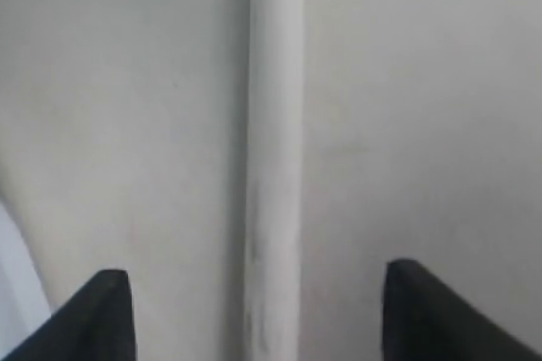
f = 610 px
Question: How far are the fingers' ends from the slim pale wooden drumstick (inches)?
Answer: 3 inches

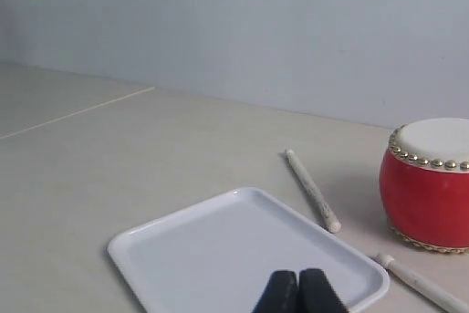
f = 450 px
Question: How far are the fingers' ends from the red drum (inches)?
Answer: 13 inches

